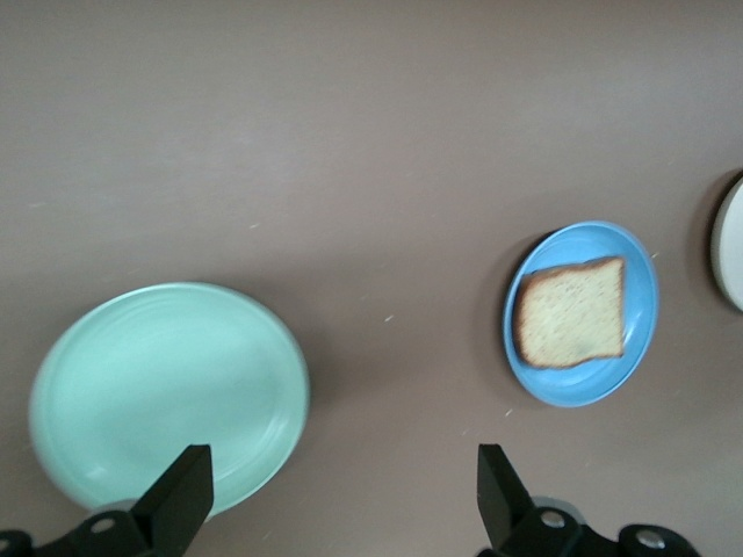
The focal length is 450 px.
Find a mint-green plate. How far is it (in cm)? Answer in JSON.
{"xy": [174, 366], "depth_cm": 37.0}
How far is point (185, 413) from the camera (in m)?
0.378
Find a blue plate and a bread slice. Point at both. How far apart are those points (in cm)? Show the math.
Blue plate: at (578, 385), depth ≈ 50.4 cm
Bread slice: at (569, 318), depth ≈ 47.1 cm
Gap across the image ≈ 8.2 cm
Depth gap = 50.4 - 47.1 = 3.3 cm
Distance = sqrt(gap across the image^2 + depth gap^2) = sqrt(8.2^2 + 3.3^2) = 8.8 cm
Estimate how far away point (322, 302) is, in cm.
41.0
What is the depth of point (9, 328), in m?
0.337
